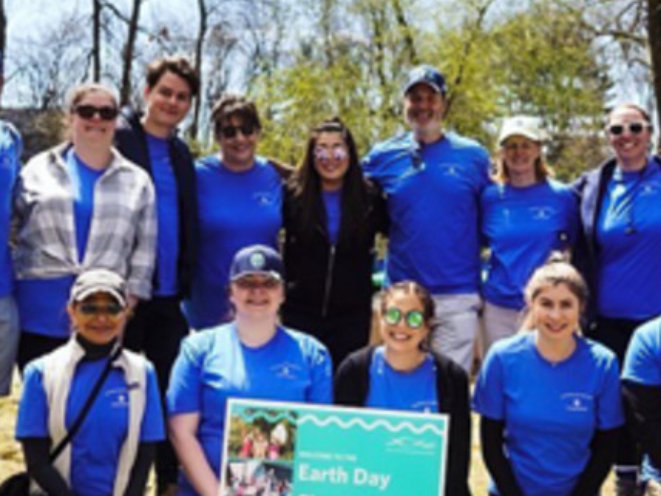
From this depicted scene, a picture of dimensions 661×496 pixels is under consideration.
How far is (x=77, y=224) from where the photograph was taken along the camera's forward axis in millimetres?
4567

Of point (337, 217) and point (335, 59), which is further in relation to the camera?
point (335, 59)

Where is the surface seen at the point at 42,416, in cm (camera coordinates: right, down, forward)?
(-123, 72, 402)

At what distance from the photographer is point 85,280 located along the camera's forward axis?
4.07 m

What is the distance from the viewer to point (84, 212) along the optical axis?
15.0 feet

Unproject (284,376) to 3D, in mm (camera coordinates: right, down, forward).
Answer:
(-206, 582, 4257)

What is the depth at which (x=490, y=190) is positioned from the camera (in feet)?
17.4

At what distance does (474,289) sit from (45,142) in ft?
141

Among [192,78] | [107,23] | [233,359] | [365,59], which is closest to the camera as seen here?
[233,359]

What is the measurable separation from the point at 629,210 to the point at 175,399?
2.64 metres

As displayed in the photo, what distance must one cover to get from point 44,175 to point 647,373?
304 cm

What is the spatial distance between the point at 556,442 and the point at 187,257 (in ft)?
7.04

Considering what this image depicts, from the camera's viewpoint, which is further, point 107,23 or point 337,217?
point 107,23

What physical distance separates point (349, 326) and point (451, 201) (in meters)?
0.91

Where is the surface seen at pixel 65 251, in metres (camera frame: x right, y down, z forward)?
(-1.28, 0.01, 4.53)

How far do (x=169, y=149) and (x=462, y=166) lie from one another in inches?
65.2

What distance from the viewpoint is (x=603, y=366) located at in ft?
14.2

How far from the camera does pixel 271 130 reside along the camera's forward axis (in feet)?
50.5

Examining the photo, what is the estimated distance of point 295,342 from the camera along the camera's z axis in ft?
14.4

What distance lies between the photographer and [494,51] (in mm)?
15483

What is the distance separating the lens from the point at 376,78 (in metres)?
15.6

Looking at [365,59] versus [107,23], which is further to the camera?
[107,23]

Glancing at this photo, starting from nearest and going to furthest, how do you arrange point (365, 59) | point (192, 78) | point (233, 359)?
point (233, 359) → point (192, 78) → point (365, 59)
